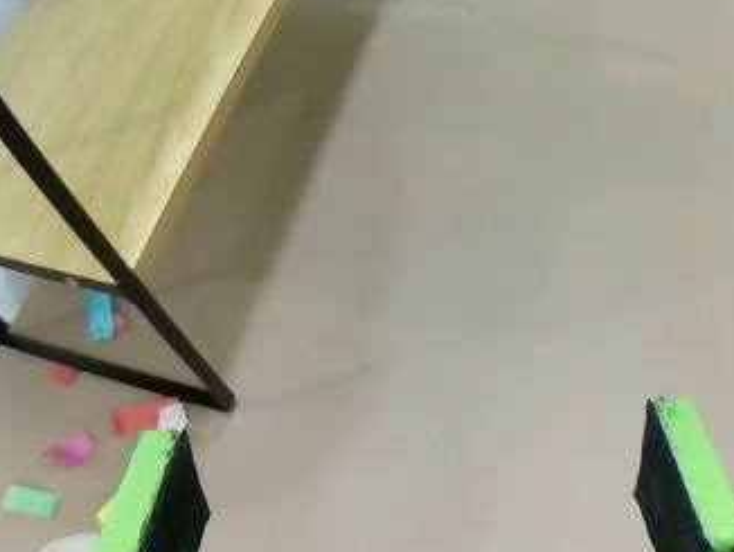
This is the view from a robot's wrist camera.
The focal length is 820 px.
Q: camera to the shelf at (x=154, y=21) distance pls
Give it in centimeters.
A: 48.6
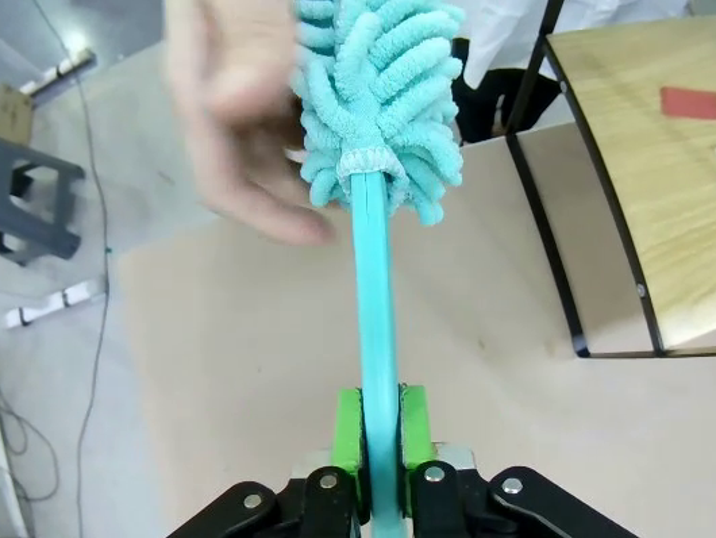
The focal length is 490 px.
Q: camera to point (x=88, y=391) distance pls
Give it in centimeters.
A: 138.2
